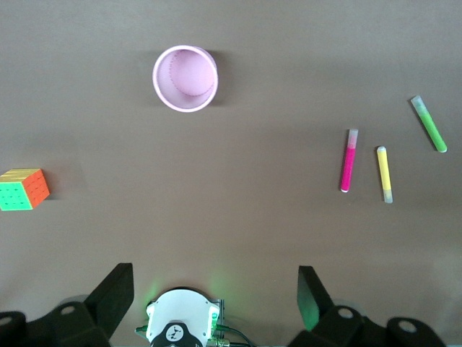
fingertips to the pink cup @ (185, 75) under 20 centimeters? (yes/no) No.
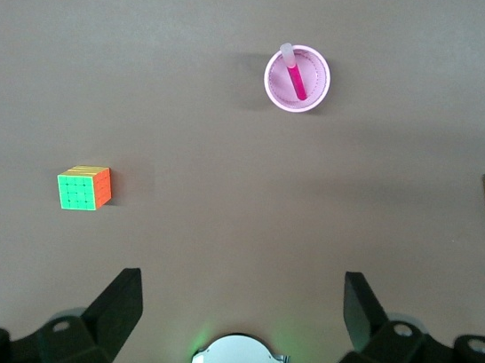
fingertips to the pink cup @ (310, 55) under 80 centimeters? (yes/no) Yes.
